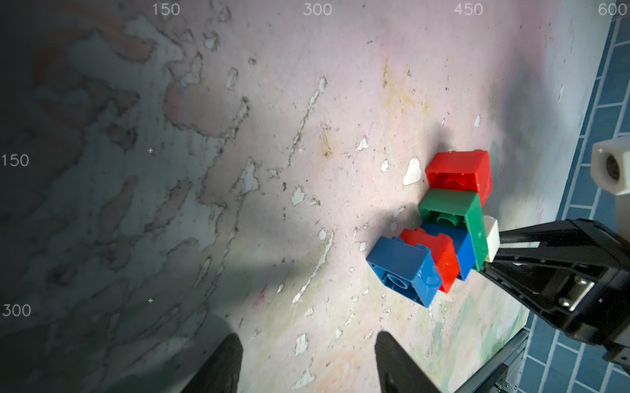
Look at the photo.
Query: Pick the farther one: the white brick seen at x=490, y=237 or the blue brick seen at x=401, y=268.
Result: The white brick
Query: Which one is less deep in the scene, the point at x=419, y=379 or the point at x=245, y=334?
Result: The point at x=419, y=379
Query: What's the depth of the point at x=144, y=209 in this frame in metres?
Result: ~0.071 m
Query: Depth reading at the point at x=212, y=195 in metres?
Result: ~0.082 m
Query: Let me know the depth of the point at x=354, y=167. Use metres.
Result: ~0.119 m
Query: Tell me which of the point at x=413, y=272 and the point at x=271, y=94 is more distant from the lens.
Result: The point at x=413, y=272
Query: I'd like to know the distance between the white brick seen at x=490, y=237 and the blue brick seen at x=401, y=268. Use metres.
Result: ~0.092 m
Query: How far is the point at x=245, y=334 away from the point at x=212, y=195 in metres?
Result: ~0.061 m
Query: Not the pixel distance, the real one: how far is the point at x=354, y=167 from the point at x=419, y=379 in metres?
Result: ~0.088 m
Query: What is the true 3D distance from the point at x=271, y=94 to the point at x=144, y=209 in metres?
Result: ~0.059 m
